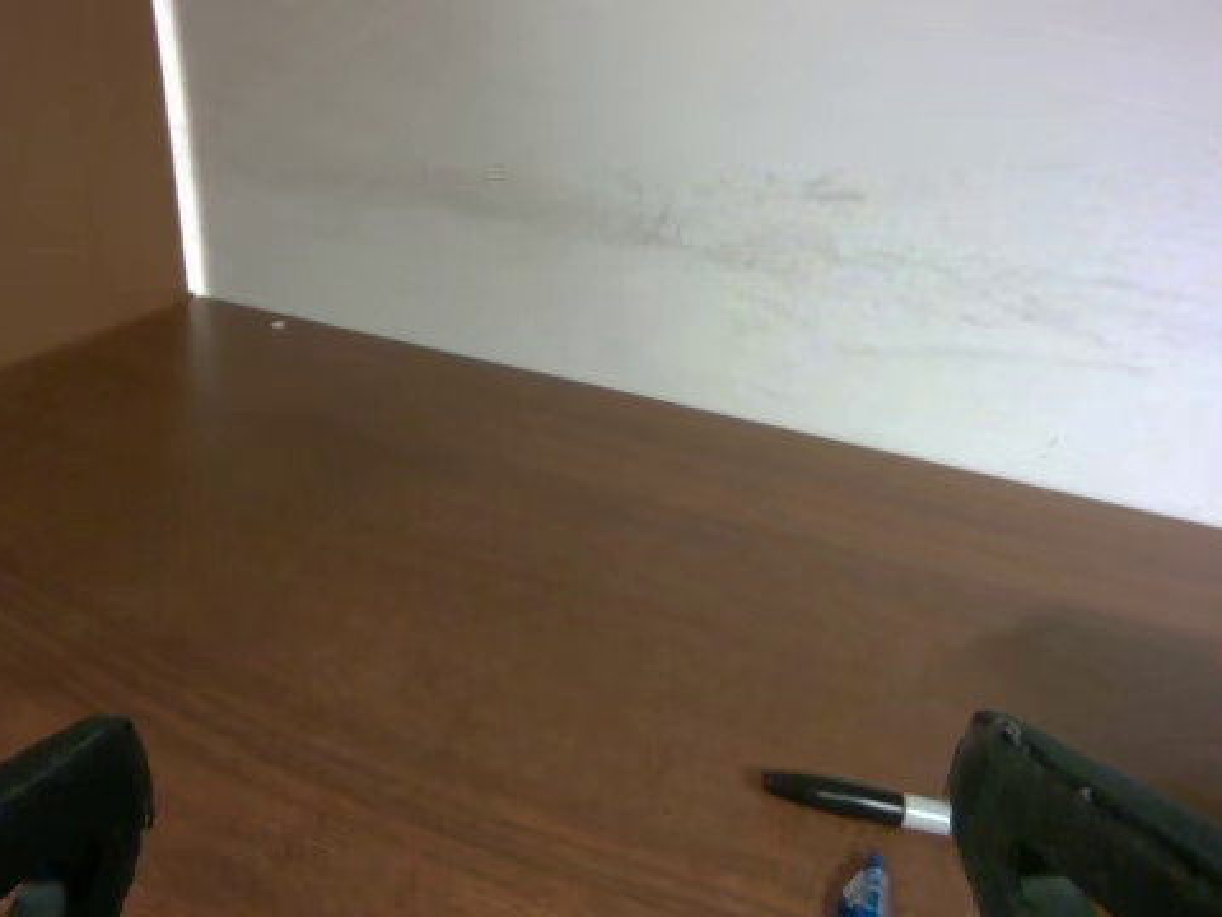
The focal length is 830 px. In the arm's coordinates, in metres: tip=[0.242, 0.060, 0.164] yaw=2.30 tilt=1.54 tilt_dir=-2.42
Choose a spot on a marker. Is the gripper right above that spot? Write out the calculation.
Marker: at (871, 803)
Spot straight below the gripper: below the image
Offset right in the image ≈ 0.137 m
Offset up in the image ≈ 0.144 m
Image right, in the arm's axes = (cos(yaw), sin(yaw)) = (cos(2.30), sin(2.30)) = (-0.666, 0.746)
Image up, in the arm's axes = (-sin(yaw), cos(yaw)) = (-0.746, -0.666)
Move = offset right × image right + offset up × image up = 0.137 × (-0.666, 0.746) + 0.144 × (-0.746, -0.666) = (-0.199, 0.006) m
Target = tip + move = (0.242, 0.060) + (-0.199, 0.006) = (0.043, 0.066) m
Distance to move = √((-0.199)² + 0.006²) = 0.199 m
Lined up (within 0.02 m)? 0.199 ≥ 0.02, so no
